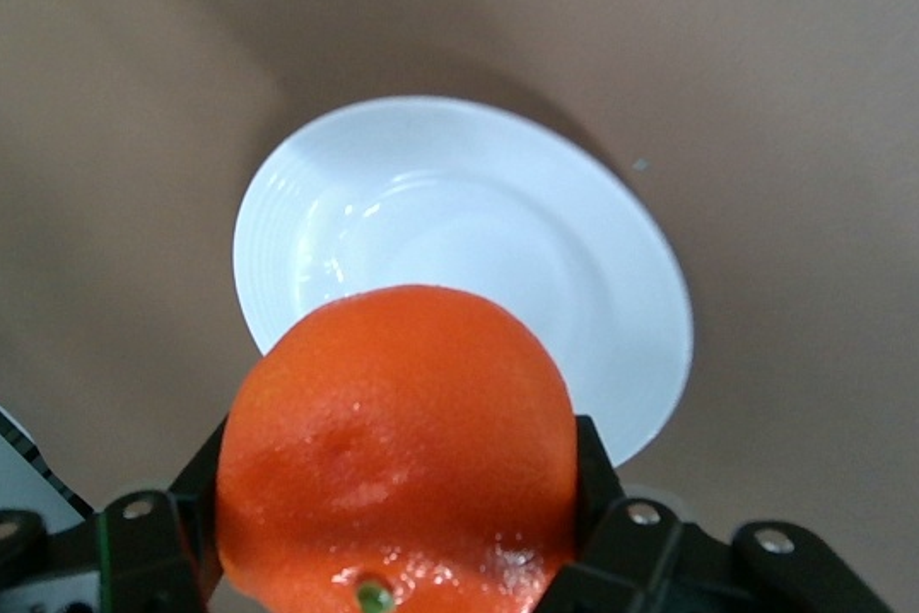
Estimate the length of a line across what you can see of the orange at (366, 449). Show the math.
Real size ~ 6.7 cm
Opposite edges: (221, 449), (574, 449)
Size in pixels = 574 - 221 = 353 px
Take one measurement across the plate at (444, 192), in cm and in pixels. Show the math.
Real size ~ 20.3 cm
Opposite edges: (248, 188), (691, 328)
Size in pixels = sqrt((691 - 248)**2 + (328 - 188)**2) = 465 px
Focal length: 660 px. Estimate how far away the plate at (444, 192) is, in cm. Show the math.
Distance from the camera = focal length * real size / size in pixels = 660 * 20.3 / 465 = 28.8 cm
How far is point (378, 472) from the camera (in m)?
0.113
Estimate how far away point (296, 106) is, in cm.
31.5
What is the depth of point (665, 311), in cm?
27.4
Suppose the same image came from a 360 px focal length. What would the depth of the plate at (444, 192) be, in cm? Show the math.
Distance from the camera = focal length * real size / size in pixels = 360 * 20.3 / 465 = 15.7 cm
